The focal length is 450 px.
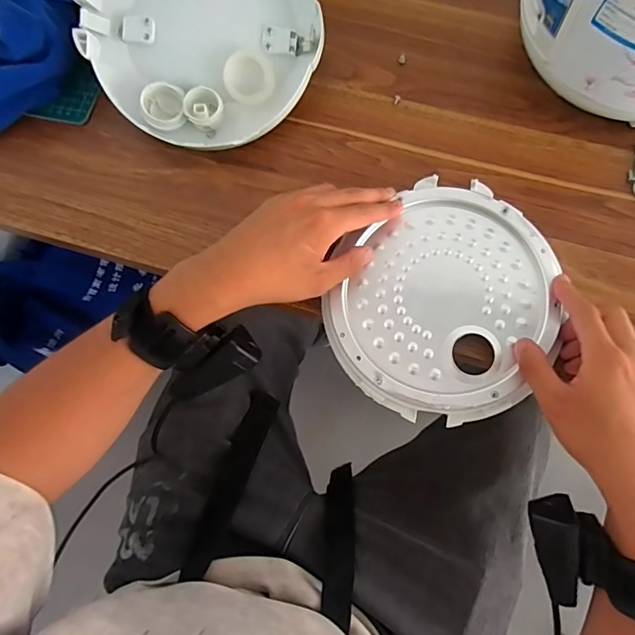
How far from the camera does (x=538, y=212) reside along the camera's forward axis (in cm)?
38.1

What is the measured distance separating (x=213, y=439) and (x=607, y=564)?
1.339ft

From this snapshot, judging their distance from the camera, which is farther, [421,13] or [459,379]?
[421,13]

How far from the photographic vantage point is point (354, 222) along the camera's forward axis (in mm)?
340

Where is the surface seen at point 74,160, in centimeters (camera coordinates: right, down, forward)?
(-22.7, -14.9, 44.4)

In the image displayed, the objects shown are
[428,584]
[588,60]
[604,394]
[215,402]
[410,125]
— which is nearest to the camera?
[604,394]

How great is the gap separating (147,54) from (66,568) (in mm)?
598

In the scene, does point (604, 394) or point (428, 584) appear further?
point (428, 584)

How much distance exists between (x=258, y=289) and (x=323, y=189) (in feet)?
0.326

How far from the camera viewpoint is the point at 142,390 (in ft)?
1.105

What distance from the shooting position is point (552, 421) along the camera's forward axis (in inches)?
11.56

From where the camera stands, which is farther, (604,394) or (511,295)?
(511,295)

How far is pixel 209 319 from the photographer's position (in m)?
0.312

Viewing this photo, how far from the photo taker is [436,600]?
0.454 metres

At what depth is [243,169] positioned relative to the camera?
0.427 metres

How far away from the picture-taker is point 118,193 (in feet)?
1.424

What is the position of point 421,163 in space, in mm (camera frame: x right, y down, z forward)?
(97, -142, 405)

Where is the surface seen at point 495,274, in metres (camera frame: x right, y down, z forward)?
(0.149, -0.036, 0.363)

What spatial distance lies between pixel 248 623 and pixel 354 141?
0.412 meters

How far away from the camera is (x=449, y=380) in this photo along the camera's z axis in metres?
0.347

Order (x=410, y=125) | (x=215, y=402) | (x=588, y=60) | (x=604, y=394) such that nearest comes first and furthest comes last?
(x=604, y=394)
(x=588, y=60)
(x=410, y=125)
(x=215, y=402)

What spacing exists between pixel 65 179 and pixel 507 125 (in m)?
0.418

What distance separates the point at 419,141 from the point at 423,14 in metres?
0.146
